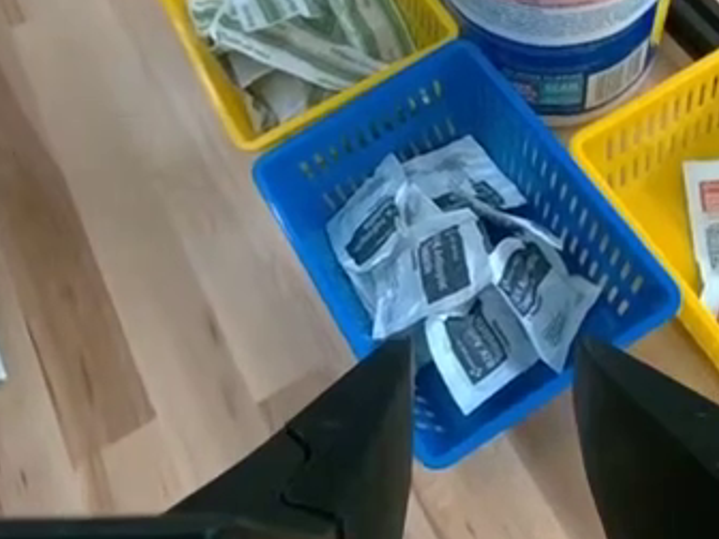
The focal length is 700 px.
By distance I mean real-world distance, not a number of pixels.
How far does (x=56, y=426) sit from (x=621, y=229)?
0.274 m

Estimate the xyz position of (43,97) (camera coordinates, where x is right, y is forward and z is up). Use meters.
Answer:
(-0.185, 0.425, 0.102)

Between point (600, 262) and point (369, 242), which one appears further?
point (369, 242)

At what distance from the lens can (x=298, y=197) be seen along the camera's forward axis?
0.322 m

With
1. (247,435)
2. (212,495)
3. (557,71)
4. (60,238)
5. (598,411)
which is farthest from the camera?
(60,238)

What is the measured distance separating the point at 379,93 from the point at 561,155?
3.39 inches

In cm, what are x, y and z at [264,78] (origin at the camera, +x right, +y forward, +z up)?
(-4.8, 36.2, 9.9)

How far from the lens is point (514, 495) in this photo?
0.286 m

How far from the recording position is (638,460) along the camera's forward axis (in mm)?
77

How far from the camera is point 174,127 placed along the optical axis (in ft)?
1.300

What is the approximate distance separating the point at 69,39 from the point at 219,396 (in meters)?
0.253

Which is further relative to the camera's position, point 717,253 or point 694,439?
point 717,253

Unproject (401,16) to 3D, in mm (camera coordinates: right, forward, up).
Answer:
(22, 356, 132)

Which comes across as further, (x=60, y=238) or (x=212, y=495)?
(x=60, y=238)

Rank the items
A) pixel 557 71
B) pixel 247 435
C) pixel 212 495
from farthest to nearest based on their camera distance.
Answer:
pixel 247 435 > pixel 557 71 > pixel 212 495

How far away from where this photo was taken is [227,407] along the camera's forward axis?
1.080 ft

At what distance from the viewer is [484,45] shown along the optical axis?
298mm

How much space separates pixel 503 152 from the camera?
1.049 ft

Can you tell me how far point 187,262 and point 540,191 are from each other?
181 mm

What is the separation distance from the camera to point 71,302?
369 millimetres

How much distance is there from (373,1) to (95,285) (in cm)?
20.4

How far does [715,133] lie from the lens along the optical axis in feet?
1.022

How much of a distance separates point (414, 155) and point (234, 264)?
105 millimetres
